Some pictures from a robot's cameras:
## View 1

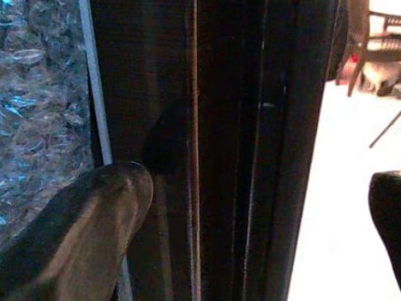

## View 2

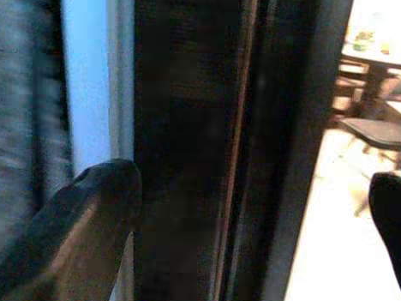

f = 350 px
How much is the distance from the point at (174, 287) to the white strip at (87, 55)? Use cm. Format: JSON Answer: {"value_cm": 8.9}
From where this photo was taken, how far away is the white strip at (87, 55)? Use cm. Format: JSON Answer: {"value_cm": 9.6}
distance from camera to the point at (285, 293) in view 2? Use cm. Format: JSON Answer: {"value_cm": 15.8}
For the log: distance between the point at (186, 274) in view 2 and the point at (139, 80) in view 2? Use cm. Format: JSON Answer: {"value_cm": 7.4}
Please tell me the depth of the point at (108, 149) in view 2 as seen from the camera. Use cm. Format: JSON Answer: {"value_cm": 10.5}
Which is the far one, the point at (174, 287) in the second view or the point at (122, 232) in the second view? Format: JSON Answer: {"value": "point at (174, 287) in the second view"}
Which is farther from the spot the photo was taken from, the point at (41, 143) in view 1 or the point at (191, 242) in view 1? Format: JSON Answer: {"value": "point at (191, 242) in view 1"}
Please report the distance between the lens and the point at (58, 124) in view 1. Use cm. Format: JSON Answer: {"value_cm": 10.0}
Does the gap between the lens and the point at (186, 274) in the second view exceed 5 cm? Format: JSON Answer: {"value": true}
